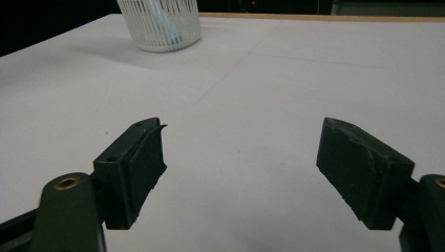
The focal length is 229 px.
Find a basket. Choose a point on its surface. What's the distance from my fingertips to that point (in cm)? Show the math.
Where the fingertips would meet: at (240, 139), depth ~ 11.2 cm
Basket: at (159, 24), depth ~ 33.6 cm
Ahead = object depth - fingertip depth = 33.6 - 11.2 = 22.4 cm
Right of the fingertips ~ -10.0 cm
Down from the fingertips ~ -15.6 cm
Straight-line distance = sqrt(ahead**2 + right**2 + down**2) = sqrt(22.4**2 + (-10.0)**2 + (-15.6)**2) = 29.1 cm
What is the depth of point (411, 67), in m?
0.248
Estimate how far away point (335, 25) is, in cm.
36.3
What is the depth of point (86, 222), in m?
0.051
